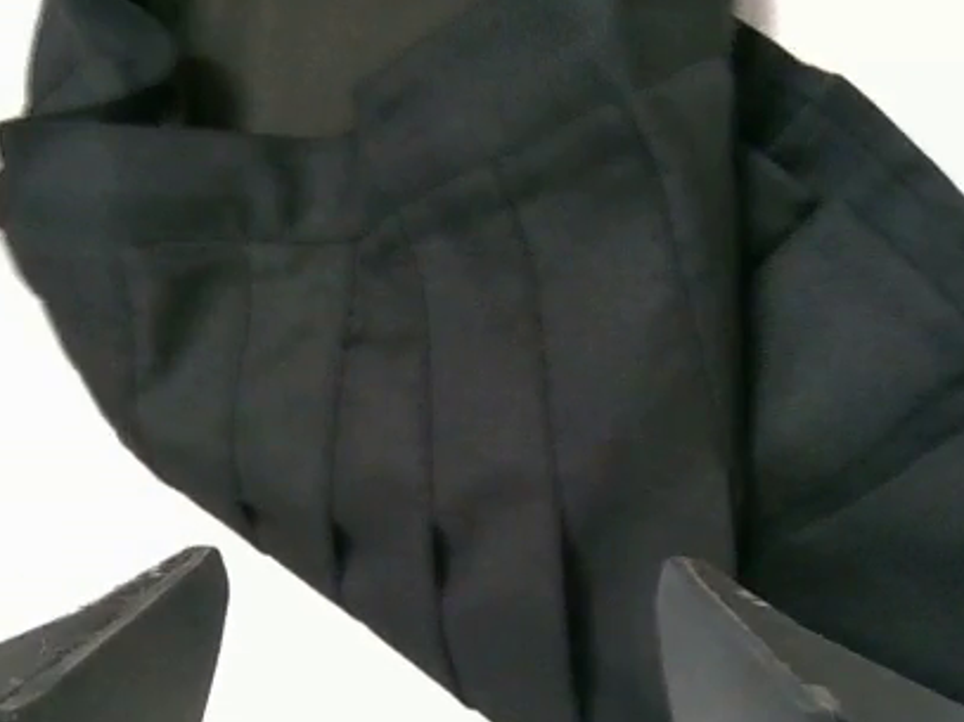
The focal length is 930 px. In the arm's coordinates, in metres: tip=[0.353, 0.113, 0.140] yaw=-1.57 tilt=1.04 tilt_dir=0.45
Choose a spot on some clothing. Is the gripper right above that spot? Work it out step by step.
Clothing: pixel (455, 252)
Going straight down, the gripper lands at: (711, 544)
Gap right in the picture ≈ -0.081 m
Gap up in the picture ≈ 0.086 m
Picture right, in the arm's axes = (cos(yaw), sin(yaw)) = (cos(-1.57), sin(-1.57)) = (0.001, -1.000)
Picture up, in the arm's axes = (-sin(yaw), cos(yaw)) = (1.000, 0.001)
Move = gap right × picture right + gap up × picture up = -0.081 × (0.001, -1.000) + 0.086 × (1.000, 0.001) = (0.086, 0.081) m
Goal = tip + move = (0.353, 0.113) + (0.086, 0.081) = (0.439, 0.194) m
Length of the move = √(0.086² + 0.081²) = 0.118 m
Lined up (within 0.02 m)? 0.118 ≥ 0.02, so no
